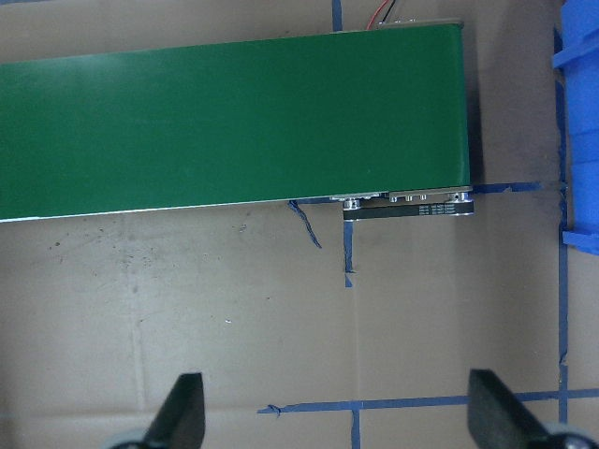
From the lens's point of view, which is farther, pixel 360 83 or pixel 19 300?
pixel 19 300

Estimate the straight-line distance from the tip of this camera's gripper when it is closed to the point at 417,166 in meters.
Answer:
0.29

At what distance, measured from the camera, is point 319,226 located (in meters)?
0.49

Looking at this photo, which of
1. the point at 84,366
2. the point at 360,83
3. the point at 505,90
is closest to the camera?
the point at 360,83

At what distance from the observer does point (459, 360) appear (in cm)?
49.6

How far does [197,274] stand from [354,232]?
0.18 metres

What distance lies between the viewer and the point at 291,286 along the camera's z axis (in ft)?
1.62

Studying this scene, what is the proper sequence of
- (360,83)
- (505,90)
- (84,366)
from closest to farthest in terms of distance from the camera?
(360,83), (505,90), (84,366)

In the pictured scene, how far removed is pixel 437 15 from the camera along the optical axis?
47.0 cm

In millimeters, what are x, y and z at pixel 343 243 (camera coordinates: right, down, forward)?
(47, 22, 490)

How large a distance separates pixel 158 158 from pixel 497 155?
1.175ft

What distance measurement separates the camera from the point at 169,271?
495 millimetres

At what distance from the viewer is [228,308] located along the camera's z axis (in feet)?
1.63

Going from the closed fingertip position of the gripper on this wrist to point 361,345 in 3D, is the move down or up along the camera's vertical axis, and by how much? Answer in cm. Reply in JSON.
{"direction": "down", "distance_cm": 8.1}

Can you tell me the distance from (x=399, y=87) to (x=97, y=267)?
1.247ft

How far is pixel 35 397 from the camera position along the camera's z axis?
508 mm

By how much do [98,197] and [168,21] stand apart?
210 millimetres

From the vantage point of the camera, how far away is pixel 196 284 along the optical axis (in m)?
0.50

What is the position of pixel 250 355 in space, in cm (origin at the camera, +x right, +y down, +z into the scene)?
(-5.9, 15.1, 50.0)

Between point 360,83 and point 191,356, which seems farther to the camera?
point 191,356

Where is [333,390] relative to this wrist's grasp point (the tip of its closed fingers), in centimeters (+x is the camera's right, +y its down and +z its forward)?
(2.5, 13.4, 34.1)

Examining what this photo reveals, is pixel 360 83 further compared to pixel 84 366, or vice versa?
pixel 84 366

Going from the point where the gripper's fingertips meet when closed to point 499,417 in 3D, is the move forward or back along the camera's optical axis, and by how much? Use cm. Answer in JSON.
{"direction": "back", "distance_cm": 3.8}

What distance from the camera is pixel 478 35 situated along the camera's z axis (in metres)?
0.47

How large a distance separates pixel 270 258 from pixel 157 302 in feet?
0.46

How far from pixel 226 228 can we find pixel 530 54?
384 mm

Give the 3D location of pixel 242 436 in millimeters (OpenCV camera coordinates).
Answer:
(-68, 247, 507)
